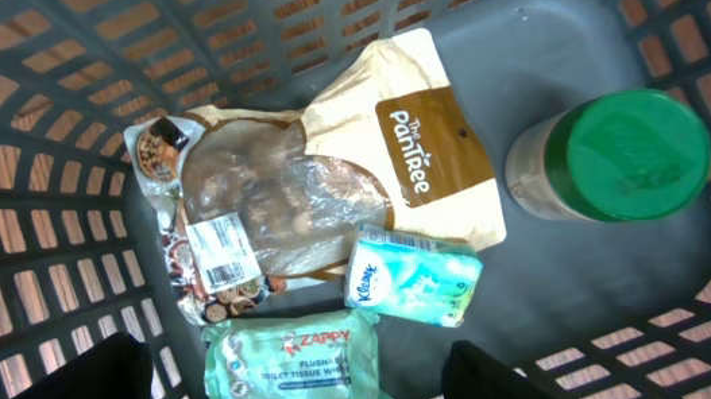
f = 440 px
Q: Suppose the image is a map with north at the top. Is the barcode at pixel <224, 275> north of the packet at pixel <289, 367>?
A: yes
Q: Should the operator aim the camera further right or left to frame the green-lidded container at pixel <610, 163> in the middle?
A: right
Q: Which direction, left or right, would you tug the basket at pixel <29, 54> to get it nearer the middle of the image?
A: right
